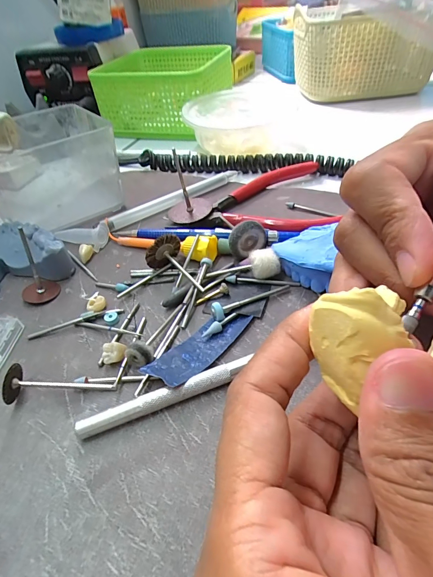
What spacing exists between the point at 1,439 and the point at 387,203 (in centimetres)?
17.6

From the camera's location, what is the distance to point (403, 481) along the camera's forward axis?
0.067 metres

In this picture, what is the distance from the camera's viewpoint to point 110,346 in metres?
0.167

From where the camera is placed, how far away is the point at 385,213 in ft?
0.381

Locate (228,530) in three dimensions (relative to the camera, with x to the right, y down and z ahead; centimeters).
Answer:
(0.3, 5.1, 7.3)

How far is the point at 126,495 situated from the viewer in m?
0.126

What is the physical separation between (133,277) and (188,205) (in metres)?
0.069

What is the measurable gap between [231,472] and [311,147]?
0.499 m

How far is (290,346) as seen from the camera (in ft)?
0.333

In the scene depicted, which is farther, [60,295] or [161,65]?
[161,65]

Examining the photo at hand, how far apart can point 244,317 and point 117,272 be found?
90mm

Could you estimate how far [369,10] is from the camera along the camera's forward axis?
34.4 cm

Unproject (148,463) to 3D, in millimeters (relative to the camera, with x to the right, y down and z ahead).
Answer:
(-26, 68, 134)

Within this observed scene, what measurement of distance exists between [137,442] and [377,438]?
99mm

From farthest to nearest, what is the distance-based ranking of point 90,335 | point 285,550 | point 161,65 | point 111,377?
point 161,65 > point 90,335 > point 111,377 > point 285,550

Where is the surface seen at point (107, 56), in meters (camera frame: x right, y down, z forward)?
(-0.125, -0.267, 0.398)

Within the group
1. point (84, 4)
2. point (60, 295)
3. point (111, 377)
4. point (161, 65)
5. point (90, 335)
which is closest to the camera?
point (111, 377)

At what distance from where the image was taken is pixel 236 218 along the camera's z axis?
0.790 feet

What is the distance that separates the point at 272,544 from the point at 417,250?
0.089 metres

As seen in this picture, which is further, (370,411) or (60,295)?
(60,295)

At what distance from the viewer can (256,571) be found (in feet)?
0.216

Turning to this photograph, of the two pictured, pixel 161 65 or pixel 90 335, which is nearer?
pixel 90 335

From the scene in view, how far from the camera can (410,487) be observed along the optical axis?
0.066 metres
